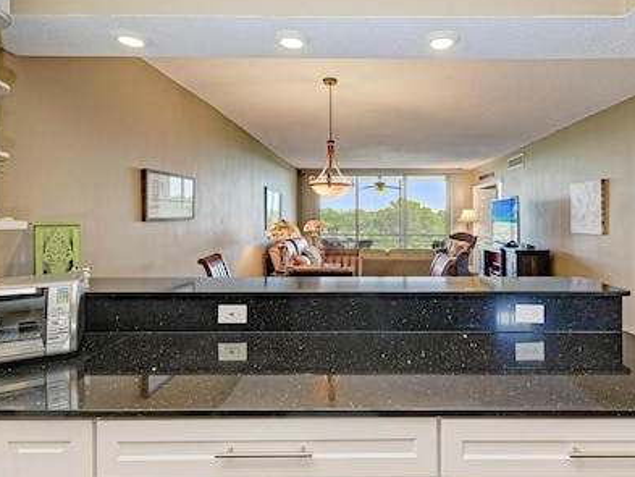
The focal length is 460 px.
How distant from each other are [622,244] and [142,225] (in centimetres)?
419

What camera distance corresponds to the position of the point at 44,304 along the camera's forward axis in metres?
1.82

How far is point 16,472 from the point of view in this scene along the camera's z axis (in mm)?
1413

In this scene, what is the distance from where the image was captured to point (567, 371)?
1.47 metres

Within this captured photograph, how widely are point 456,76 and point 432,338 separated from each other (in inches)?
96.3

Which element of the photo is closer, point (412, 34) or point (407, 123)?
point (412, 34)

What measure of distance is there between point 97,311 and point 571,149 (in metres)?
5.20

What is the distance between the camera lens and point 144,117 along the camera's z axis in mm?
3362

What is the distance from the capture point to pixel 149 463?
1.38 meters

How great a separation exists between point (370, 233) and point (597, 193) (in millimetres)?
6644

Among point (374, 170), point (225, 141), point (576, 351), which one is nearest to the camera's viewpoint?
point (576, 351)

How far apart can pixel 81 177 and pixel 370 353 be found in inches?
75.4

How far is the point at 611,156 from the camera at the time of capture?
422cm

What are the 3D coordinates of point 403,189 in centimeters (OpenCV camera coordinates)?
(208, -117, 1070)

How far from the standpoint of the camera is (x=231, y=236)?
540 cm

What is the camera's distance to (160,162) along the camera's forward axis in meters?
3.62

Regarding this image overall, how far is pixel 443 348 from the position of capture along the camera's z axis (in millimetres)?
1762

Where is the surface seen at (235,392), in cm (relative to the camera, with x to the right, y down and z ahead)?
(-24, 46, 144)

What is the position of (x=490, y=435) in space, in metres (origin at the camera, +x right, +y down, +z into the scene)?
(0.48, 0.55, 1.24)

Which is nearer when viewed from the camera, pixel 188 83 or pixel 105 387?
pixel 105 387

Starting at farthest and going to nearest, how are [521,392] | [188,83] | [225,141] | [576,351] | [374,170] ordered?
[374,170] > [225,141] > [188,83] > [576,351] > [521,392]

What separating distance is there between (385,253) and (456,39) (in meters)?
5.38

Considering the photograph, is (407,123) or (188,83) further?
(407,123)
